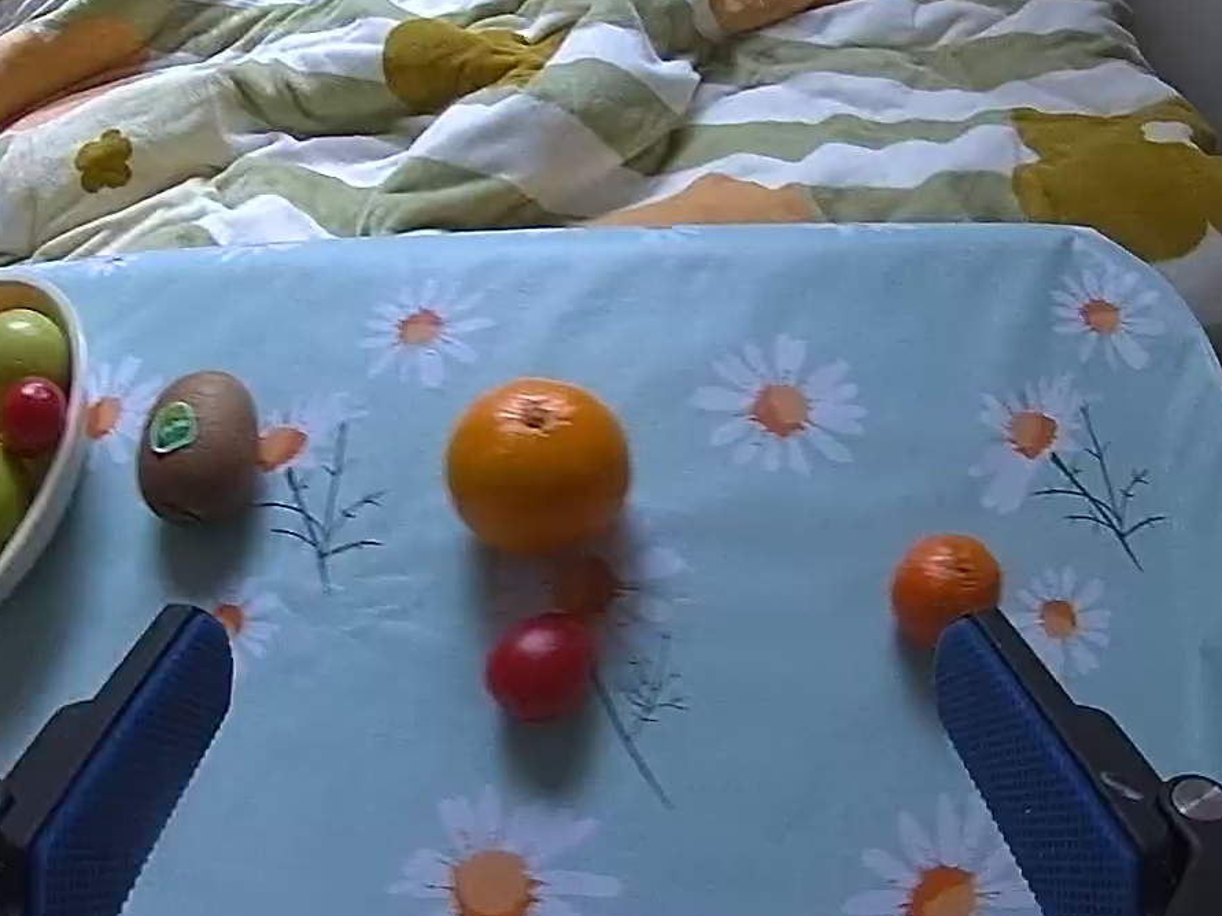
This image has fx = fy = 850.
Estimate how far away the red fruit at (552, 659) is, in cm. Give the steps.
Physical span ≈ 3.4 cm
Endpoints: (499, 703), (588, 630)
Span in the image = √((588 - 499)² + (703 - 630)²) = 115 px
Distance = focal length × physical span / span in the image = 850 × 3.4 / 115 = 25.1 cm
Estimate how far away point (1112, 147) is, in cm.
49.0
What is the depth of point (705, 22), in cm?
72.6
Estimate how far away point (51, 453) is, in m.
0.28
